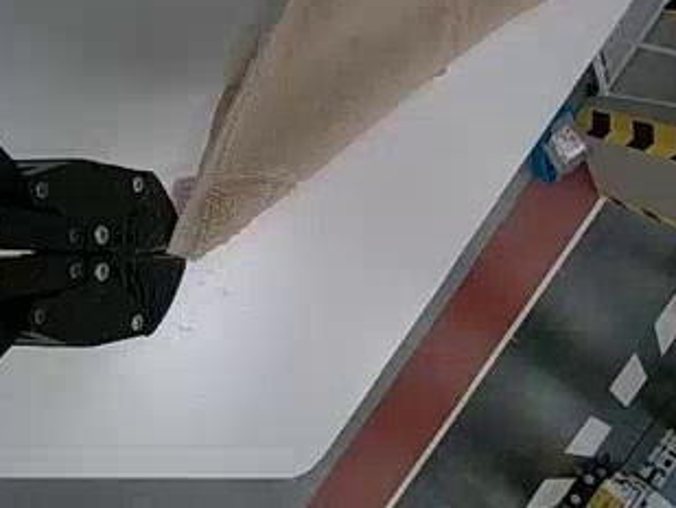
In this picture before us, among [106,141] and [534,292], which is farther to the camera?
[534,292]

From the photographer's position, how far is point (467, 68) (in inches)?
16.30

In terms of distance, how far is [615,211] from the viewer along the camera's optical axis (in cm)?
314.5

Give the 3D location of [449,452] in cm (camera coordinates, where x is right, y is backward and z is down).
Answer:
(75.0, -318.3, 133.1)

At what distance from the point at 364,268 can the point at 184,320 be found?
0.172 m

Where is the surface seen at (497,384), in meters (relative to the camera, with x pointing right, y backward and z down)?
(1.078, -3.192, 0.879)

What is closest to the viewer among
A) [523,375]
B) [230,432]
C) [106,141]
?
[106,141]

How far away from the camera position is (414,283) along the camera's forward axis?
1.675 ft

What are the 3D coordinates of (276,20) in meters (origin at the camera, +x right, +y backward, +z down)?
(-0.037, -0.289, -0.143)

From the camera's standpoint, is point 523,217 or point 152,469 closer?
point 152,469

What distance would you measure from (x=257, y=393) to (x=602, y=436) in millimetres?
8139

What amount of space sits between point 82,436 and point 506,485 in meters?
5.074

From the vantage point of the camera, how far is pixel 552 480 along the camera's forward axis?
236.41 inches

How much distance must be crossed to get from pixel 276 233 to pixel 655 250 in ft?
16.032

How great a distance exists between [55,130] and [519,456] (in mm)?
4985

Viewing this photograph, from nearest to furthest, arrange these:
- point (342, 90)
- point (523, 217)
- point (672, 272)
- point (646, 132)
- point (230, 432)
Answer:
1. point (342, 90)
2. point (230, 432)
3. point (646, 132)
4. point (523, 217)
5. point (672, 272)

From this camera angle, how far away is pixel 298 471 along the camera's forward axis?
535 mm

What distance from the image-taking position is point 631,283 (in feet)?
13.994

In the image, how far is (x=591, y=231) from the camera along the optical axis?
119.66 inches

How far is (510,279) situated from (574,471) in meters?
5.729

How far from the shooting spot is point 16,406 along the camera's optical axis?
0.973 feet

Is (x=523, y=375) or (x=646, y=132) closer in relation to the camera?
(x=646, y=132)

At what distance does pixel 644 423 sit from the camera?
9.027 meters
